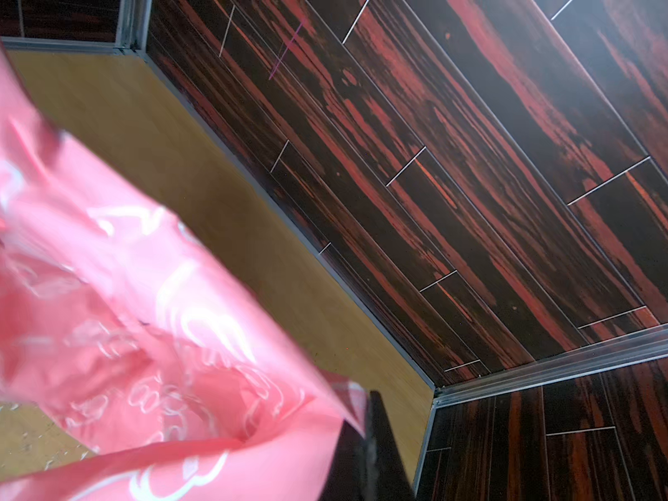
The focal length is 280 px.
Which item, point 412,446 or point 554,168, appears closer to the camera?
point 554,168

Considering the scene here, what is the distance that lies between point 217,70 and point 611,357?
0.97m

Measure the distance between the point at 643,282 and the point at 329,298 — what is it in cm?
58.4

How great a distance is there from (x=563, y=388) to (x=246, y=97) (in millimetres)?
873

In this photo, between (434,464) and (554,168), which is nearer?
(554,168)

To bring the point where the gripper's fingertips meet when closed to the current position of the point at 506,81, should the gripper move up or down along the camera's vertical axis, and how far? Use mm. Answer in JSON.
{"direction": "up", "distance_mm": 280}

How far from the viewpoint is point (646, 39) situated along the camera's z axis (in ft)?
0.99

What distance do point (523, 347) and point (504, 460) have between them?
204 mm

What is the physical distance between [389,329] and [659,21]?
66.9cm

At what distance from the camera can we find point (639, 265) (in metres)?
0.40

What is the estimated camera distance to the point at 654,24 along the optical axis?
294 millimetres

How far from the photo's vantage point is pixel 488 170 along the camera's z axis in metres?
0.45

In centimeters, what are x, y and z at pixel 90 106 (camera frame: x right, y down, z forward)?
(-48.5, -26.9, 59.8)

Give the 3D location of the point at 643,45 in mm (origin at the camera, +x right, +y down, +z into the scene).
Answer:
(370, -228, 306)

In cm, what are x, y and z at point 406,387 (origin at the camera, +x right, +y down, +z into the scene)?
(18.9, 33.0, 71.5)

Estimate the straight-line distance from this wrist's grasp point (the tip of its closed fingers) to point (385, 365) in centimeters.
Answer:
66.6

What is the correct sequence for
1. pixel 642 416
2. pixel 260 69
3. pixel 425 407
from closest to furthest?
pixel 642 416, pixel 260 69, pixel 425 407

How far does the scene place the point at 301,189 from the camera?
0.69 meters

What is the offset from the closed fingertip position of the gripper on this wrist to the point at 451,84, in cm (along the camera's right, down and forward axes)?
(17.8, -29.3, 33.1)

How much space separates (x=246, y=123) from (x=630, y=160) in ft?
2.35

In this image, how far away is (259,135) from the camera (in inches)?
26.58

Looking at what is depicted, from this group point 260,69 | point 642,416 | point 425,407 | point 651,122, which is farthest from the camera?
point 425,407

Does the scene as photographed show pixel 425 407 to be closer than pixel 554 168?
No

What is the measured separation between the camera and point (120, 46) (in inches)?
28.07

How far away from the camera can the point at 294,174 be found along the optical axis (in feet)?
2.21

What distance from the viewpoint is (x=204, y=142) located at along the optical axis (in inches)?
28.45

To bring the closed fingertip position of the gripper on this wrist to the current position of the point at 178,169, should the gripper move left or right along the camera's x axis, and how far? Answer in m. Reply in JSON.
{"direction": "left", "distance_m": 0.346}
